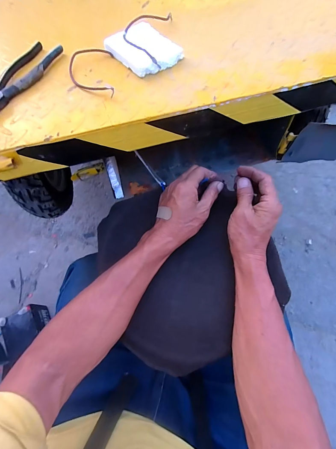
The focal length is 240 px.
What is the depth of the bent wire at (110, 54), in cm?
36.3
